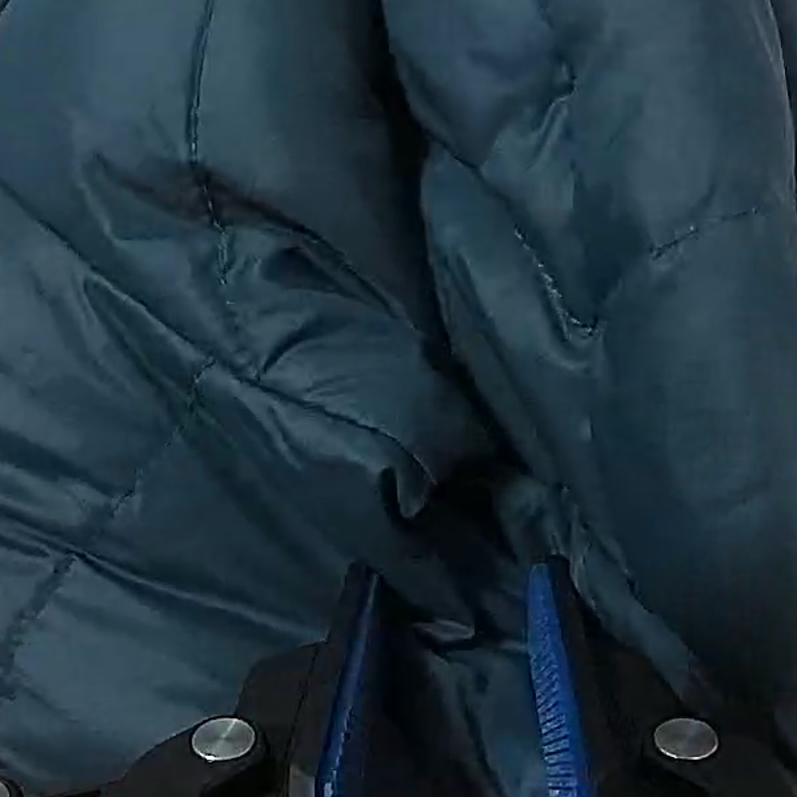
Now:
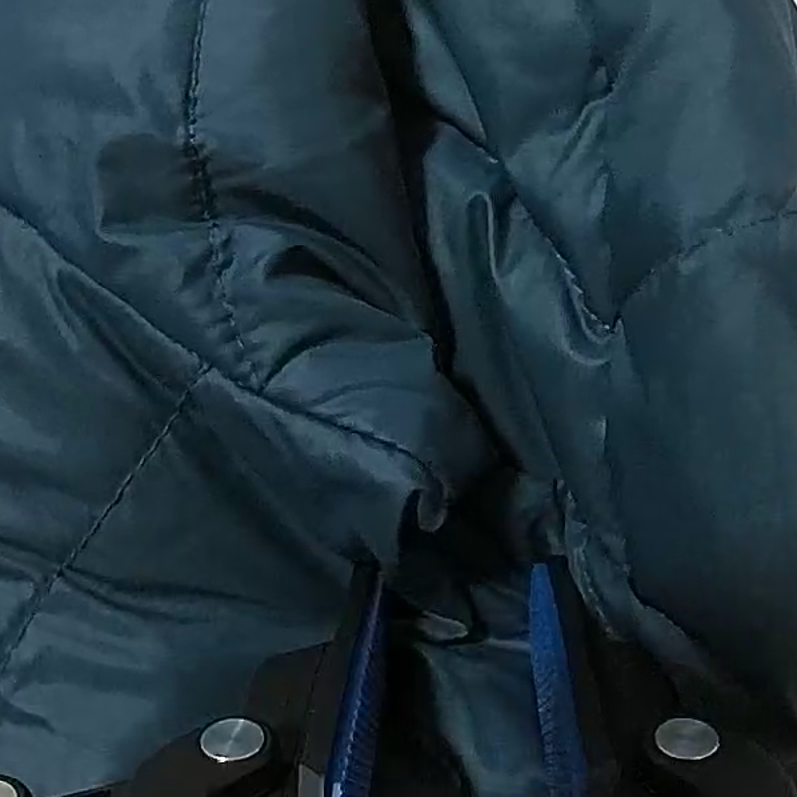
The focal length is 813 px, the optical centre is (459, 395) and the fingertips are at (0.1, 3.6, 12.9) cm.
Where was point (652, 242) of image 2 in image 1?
[623, 241]
